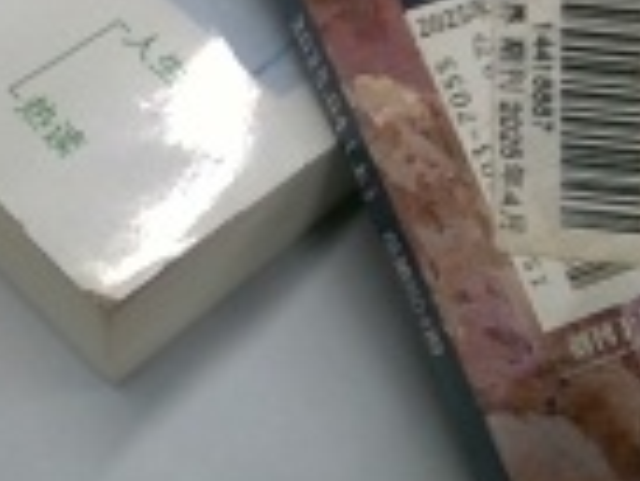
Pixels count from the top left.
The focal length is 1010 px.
Is pixel (320, 63) at less than 20 cm from the camera? Yes or no?
Yes

Does pixel (427, 161) fall at a range of less than 22 cm from the camera? Yes or no?
Yes

In this picture, how far from the camera is pixel (231, 366)?
11.1 cm

what's the real distance pixel (320, 63) to pixel (231, 366)
3.4 cm

